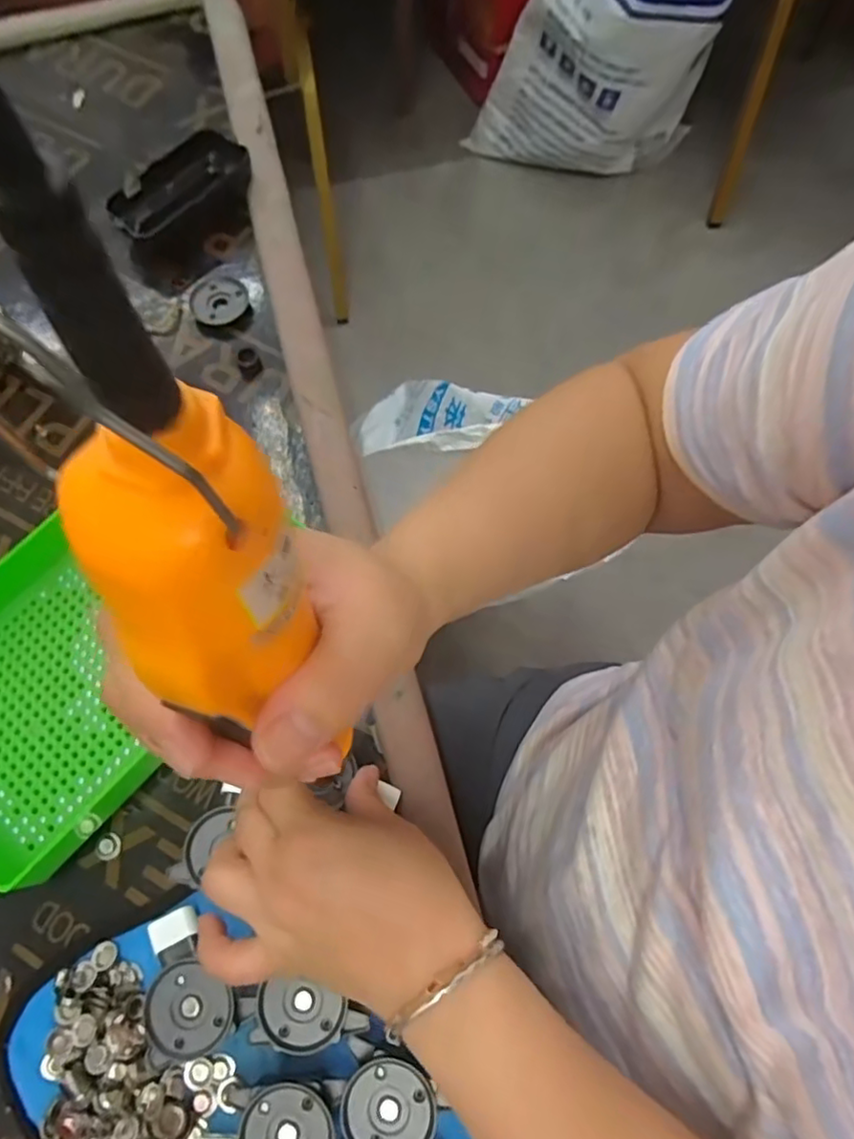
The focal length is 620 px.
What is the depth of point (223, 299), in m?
0.44
